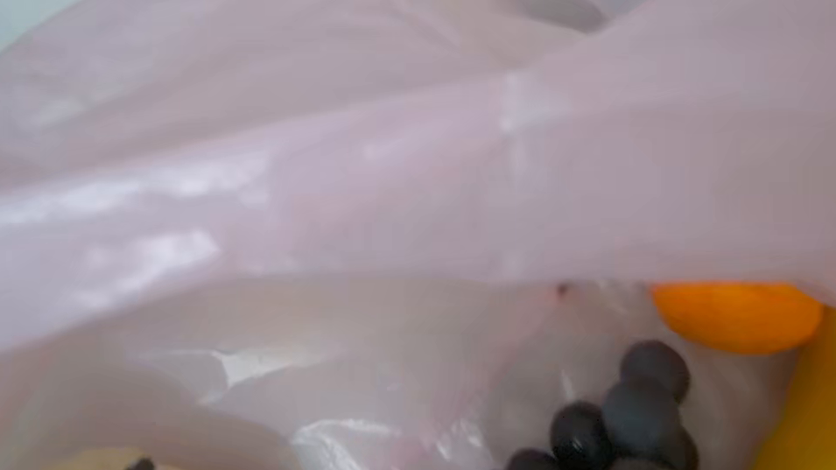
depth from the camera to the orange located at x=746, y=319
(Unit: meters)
0.154 m
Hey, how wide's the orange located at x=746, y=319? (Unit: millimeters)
18 mm
